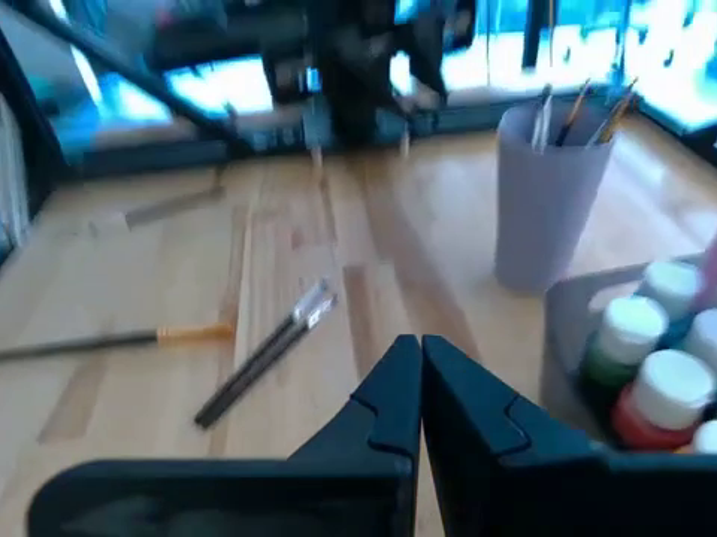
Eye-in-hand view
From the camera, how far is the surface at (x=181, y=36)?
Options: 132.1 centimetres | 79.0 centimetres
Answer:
79.0 centimetres
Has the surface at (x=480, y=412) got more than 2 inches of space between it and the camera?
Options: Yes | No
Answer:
Yes
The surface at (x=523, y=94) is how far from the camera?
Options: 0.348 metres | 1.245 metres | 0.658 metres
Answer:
0.658 metres
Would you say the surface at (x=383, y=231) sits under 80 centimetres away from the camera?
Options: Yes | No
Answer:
Yes
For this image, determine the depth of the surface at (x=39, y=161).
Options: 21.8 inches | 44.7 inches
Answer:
21.8 inches
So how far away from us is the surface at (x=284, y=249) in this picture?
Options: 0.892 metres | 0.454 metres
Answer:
0.454 metres
